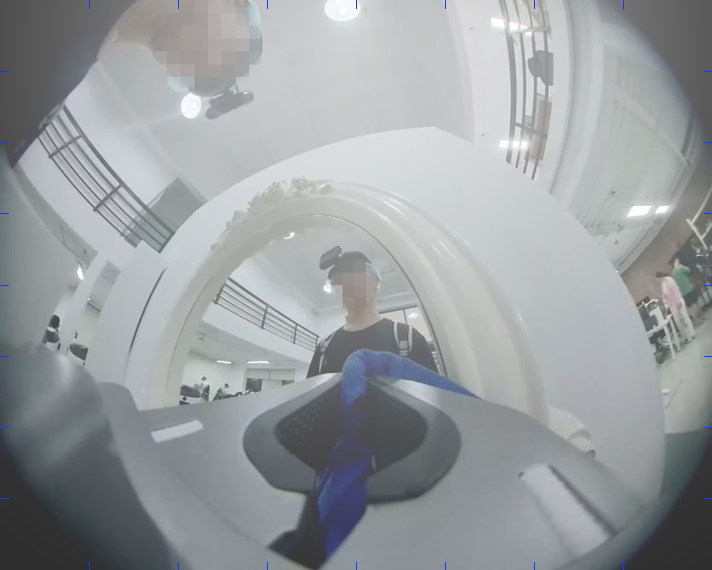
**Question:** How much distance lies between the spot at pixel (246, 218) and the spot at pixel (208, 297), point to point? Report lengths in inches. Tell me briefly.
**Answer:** Looks like 8.1 inches.

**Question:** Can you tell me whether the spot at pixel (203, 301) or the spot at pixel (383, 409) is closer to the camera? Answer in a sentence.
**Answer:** The spot at pixel (383, 409) is closer to the camera.

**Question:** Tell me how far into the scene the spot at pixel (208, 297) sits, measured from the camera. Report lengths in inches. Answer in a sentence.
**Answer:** The spot at pixel (208, 297) sits about 12.9 inches away.

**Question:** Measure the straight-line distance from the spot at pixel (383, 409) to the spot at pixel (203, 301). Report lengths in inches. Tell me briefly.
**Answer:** Roughly 17.1 inches.

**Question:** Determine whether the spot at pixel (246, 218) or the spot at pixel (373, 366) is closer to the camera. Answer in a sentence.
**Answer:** The closer one is the spot at pixel (373, 366).

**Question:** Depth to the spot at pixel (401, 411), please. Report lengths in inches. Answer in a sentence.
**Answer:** The spot at pixel (401, 411) sits about 2.6 inches away.

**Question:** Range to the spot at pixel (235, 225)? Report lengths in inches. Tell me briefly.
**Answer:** Somewhere near 12.5 inches.

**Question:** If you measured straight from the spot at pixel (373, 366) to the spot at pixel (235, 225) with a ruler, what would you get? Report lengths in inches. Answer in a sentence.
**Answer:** It comes to 15.6 inches.

